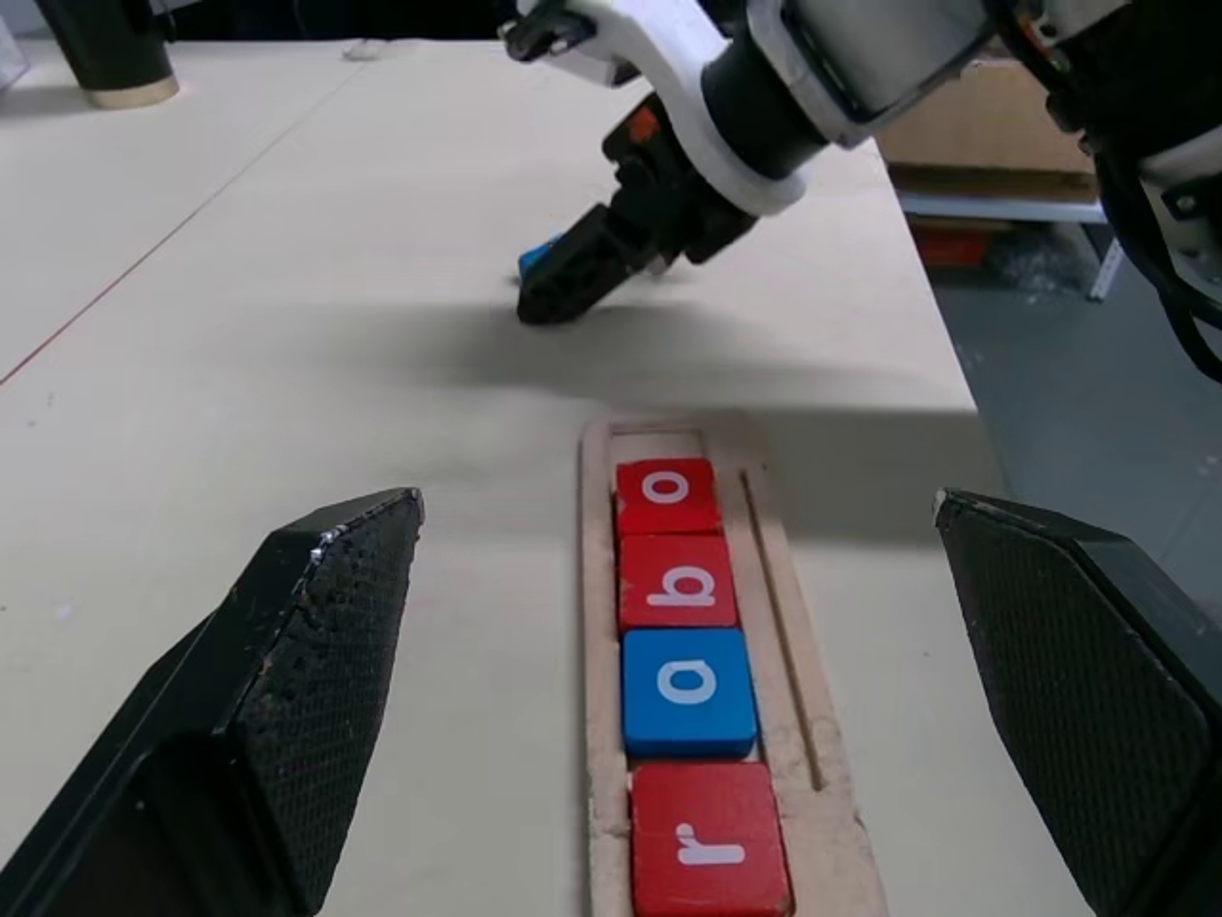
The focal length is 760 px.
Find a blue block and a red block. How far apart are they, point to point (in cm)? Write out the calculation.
Blue block: at (690, 698), depth ≈ 18.1 cm
Red block: at (707, 830), depth ≈ 15.8 cm
Difference across the image ≈ 2.1 cm
Depth difference = 18.1 - 15.8 = 2.3 cm
Straight-line distance = sqrt(difference across the image^2 + depth difference^2) = sqrt(2.1^2 + 2.3^2) = 3.1 cm
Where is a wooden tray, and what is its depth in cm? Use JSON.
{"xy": [833, 874], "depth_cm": 15.6}
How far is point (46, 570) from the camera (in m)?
0.230
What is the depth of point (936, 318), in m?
0.328
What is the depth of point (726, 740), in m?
0.173
